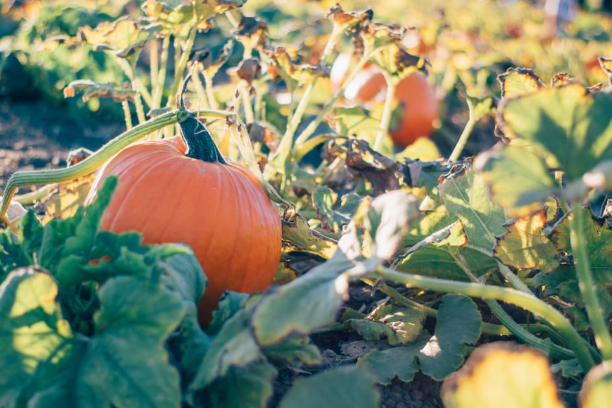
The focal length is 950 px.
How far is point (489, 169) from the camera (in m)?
1.006
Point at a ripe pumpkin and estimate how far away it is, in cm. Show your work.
Position in the image: (196, 209)
Edge pixels: (122, 151), (274, 273)
Span in pixels = sqrt((274 - 122)^2 + (273 - 151)^2) = 195 px
Actual span: about 26.6 cm
Distance from the camera = focal length * actual span / span in pixels = 950 * 26.6 / 195 = 129.6 cm
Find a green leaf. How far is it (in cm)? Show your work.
Position in the image: (432, 348)
Edge pixels: (376, 379), (480, 315)
Span in pixels = sqrt((480 - 376)^2 + (379 - 315)^2) = 122 px
Actual span: about 16.1 cm
Distance from the camera = focal length * actual span / span in pixels = 950 * 16.1 / 122 = 125.4 cm
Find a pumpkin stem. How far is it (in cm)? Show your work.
Position in the image: (197, 134)
Edge pixels: (182, 81), (209, 162)
Span in pixels = sqrt((209 - 182)^2 + (162 - 81)^2) = 85 px
Actual span: about 12.1 cm
Distance from the camera = focal length * actual span / span in pixels = 950 * 12.1 / 85 = 135.2 cm
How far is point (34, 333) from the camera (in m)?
1.046
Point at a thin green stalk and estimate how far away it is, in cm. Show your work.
Position in the image: (499, 296)
Edge pixels: (379, 267), (589, 348)
Span in pixels = sqrt((589 - 379)^2 + (348 - 267)^2) = 225 px
Actual span: about 24.8 cm
Distance from the camera = focal length * actual span / span in pixels = 950 * 24.8 / 225 = 104.7 cm
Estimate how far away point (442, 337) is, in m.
1.265
